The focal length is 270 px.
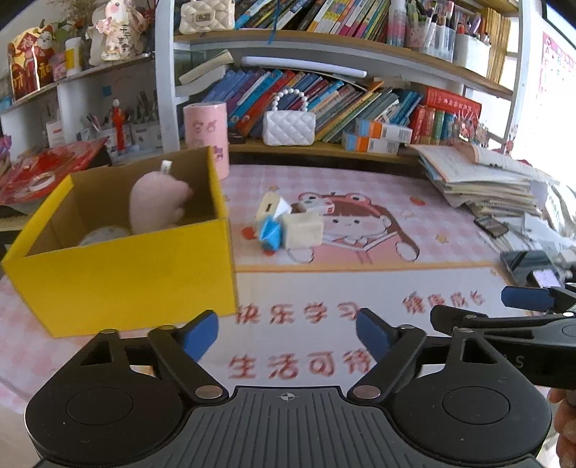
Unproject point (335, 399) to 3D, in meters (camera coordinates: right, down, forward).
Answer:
(0.011, 0.037, 0.058)

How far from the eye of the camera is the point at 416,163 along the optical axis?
630 mm

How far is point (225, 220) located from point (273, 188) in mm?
327

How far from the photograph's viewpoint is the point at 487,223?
46.3 cm

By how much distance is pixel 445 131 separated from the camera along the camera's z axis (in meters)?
0.68

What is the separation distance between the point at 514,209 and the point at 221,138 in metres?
0.68

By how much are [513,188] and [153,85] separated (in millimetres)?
1094

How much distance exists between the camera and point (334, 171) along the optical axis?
61.5cm

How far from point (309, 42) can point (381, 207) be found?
0.45 m

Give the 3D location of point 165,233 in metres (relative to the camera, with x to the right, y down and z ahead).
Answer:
(-0.096, -0.012, 0.192)

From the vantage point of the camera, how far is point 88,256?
0.18 metres

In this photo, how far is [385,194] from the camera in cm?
53.5

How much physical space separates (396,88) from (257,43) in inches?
16.00

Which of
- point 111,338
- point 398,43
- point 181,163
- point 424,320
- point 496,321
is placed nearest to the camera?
point 111,338

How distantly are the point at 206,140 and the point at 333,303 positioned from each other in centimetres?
38.5

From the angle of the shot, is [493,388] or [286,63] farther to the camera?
[286,63]

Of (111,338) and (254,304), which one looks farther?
(254,304)

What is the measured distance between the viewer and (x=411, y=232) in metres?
0.42

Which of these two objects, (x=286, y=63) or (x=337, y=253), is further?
(x=286, y=63)

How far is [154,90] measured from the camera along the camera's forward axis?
0.66 metres

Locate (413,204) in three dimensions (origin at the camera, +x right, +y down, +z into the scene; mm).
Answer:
(257, -92, 511)

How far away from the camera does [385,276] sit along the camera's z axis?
335mm

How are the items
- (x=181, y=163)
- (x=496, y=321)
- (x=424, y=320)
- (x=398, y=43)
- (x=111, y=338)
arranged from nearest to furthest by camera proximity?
(x=111, y=338) < (x=496, y=321) < (x=424, y=320) < (x=181, y=163) < (x=398, y=43)
